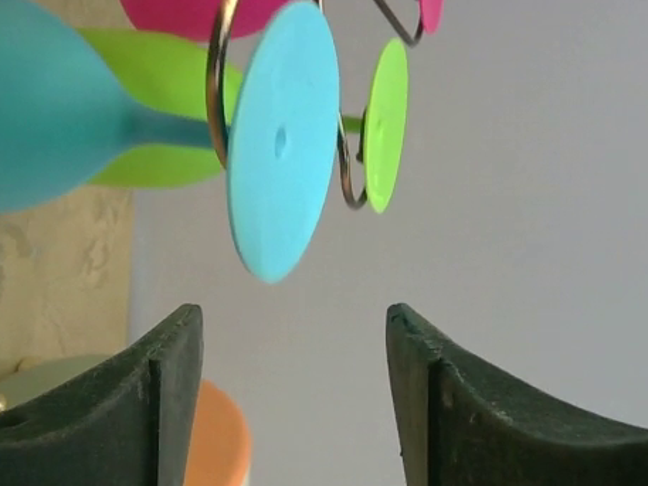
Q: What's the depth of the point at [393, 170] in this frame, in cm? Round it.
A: 28 cm.
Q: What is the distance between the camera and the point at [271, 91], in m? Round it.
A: 0.14 m.
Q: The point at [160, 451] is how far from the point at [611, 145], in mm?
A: 494 mm.
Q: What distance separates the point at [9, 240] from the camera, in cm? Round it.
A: 46 cm.
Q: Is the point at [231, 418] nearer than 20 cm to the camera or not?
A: No.
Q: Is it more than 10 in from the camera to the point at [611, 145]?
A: Yes.
